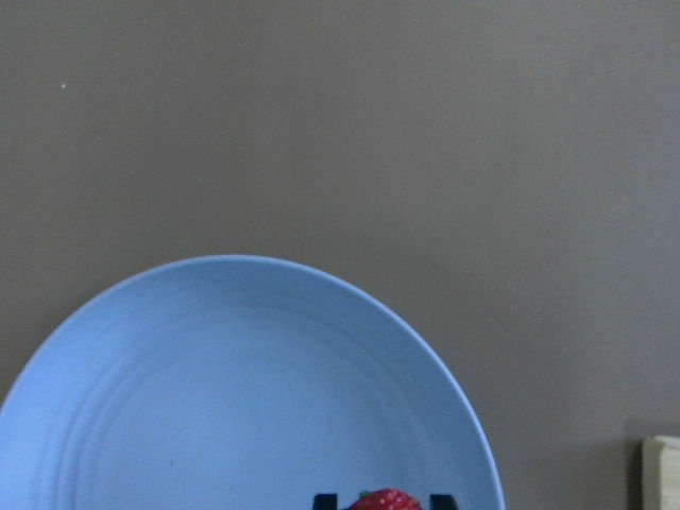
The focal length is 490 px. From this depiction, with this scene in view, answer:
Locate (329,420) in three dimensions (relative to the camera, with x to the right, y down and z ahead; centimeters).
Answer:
(-0.5, 7.8, 23.0)

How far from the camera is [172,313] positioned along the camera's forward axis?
23.5cm

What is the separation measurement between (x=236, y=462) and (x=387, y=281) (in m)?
0.112

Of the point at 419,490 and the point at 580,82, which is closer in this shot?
the point at 419,490

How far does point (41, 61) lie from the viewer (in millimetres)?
281

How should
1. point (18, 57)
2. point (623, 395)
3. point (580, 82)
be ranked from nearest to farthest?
1. point (623, 395)
2. point (580, 82)
3. point (18, 57)

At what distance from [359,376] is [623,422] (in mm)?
117

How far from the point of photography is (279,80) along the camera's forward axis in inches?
10.24

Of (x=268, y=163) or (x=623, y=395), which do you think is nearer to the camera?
(x=623, y=395)

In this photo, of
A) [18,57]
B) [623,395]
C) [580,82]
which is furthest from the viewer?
[18,57]

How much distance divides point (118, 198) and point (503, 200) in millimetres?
198

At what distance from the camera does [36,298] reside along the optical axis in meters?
0.259

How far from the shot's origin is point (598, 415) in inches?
8.54

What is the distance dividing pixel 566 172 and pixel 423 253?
0.078 metres

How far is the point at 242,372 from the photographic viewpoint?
0.238m

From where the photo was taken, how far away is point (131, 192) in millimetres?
261

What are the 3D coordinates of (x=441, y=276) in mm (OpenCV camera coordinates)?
(48, 11, 234)

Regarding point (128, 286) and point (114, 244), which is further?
point (114, 244)

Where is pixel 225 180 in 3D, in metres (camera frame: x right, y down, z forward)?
(-0.060, -0.038, 0.255)

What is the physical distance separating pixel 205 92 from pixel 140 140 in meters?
0.043

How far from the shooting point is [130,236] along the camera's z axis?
10.13 inches

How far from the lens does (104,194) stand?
263 mm

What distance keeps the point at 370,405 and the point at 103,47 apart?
0.243 m
